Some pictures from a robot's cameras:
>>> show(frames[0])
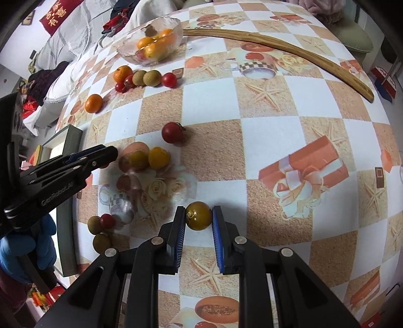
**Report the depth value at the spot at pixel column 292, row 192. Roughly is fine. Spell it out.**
twelve centimetres

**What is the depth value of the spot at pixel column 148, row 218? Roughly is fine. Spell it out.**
sixteen centimetres

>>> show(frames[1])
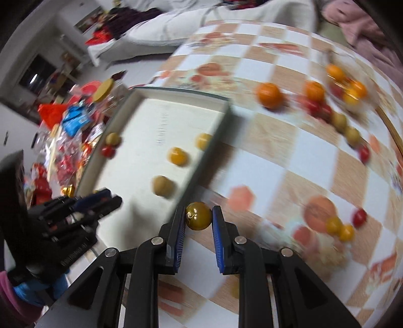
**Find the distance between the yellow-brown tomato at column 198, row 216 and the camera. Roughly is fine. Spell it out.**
eleven centimetres

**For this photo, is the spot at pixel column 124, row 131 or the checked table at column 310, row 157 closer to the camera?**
the checked table at column 310, row 157

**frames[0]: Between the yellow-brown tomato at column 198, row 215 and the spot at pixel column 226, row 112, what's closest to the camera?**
the yellow-brown tomato at column 198, row 215

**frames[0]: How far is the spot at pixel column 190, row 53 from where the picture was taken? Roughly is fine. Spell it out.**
twenty centimetres

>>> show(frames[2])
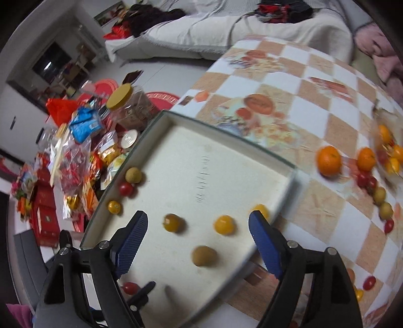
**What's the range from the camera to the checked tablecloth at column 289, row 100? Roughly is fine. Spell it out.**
twenty centimetres

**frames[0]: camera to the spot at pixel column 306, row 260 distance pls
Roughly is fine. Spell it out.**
ten centimetres

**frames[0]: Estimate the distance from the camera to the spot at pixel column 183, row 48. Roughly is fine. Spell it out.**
twenty-one centimetres

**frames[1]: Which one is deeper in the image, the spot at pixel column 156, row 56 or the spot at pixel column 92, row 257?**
the spot at pixel column 156, row 56

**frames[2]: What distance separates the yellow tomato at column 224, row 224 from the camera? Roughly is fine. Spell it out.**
sixteen centimetres

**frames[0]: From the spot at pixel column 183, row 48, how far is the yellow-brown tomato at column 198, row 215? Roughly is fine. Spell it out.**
twenty-seven centimetres

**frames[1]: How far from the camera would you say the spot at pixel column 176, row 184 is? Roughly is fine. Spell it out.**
twenty centimetres

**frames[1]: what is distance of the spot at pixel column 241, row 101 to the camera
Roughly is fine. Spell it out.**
twenty-one centimetres

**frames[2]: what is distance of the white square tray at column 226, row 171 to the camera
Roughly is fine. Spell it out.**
twenty centimetres

